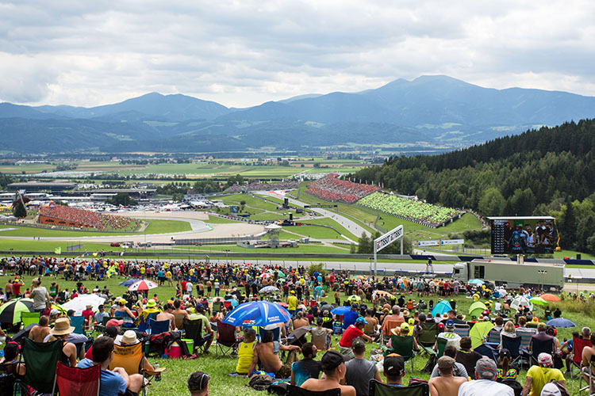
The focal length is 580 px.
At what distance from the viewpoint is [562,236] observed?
7331cm

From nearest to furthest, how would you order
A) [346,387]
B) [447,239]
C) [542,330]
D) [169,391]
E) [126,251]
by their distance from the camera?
[346,387] < [169,391] < [542,330] < [126,251] < [447,239]

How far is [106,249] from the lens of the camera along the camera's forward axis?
5888cm

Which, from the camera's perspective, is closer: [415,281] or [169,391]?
[169,391]

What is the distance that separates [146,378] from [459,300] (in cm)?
2150

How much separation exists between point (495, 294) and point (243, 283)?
13519 mm

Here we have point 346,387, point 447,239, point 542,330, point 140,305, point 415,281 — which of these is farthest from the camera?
point 447,239

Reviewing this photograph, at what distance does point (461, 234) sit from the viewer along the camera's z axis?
3004 inches

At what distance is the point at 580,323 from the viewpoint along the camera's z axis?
21375 millimetres

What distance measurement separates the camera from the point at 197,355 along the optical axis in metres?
13.7

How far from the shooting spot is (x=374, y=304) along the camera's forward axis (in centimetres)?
2441

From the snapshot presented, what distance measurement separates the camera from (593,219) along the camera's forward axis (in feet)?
232

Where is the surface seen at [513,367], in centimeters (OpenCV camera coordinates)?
(477, 373, 1270)

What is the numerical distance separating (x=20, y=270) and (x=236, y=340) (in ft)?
78.7

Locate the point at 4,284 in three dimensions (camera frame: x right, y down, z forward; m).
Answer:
(-14.44, 4.28, 28.38)

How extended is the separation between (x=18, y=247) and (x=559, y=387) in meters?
58.0

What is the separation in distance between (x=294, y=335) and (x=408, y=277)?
29106mm

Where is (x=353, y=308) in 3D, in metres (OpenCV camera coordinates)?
(1.77, 3.50, 18.22)

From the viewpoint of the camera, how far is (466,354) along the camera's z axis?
10383 mm

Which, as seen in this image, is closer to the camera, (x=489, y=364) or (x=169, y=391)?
(x=489, y=364)

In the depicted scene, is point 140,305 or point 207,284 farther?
point 207,284

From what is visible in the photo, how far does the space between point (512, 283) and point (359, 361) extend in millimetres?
32059

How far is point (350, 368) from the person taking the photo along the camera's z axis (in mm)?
8367
